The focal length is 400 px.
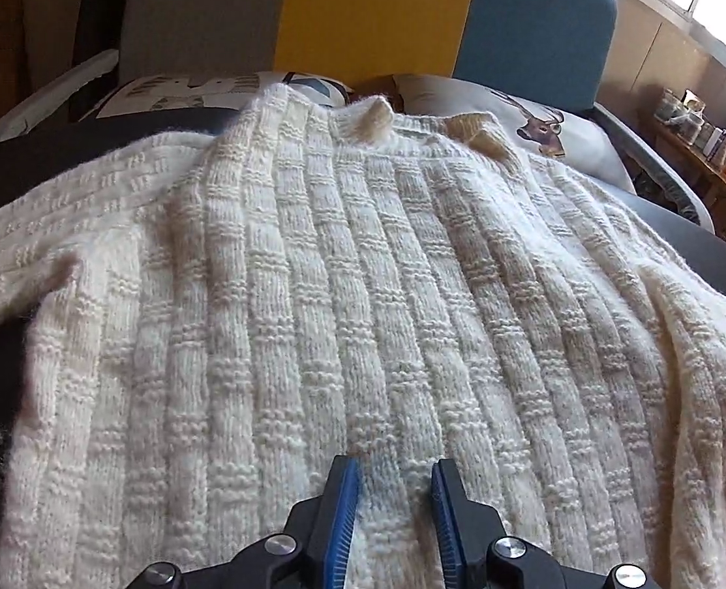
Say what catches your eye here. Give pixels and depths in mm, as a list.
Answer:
- cream ribbed knit sweater (366, 298): 156 mm

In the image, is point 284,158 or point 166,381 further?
point 284,158

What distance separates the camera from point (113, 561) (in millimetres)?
79

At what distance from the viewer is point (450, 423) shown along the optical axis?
4.86 inches

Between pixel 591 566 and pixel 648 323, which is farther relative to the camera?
pixel 648 323

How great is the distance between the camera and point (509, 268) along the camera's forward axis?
6.94 inches

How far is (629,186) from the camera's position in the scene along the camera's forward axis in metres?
0.69

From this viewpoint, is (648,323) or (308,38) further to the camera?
(308,38)

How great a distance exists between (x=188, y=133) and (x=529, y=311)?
0.777ft

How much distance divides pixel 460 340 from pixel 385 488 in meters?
0.07

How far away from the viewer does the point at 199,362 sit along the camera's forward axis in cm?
12.5

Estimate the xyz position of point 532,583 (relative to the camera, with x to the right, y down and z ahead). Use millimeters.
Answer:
(31, 52, 55)

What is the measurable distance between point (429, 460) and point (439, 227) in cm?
12.0

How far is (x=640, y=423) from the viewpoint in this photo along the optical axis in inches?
5.05

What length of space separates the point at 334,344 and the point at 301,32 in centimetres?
81.7

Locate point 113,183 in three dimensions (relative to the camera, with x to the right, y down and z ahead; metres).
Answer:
(-0.151, -0.074, 0.205)

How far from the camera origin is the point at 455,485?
0.09 metres

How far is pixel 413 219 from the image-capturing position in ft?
0.66
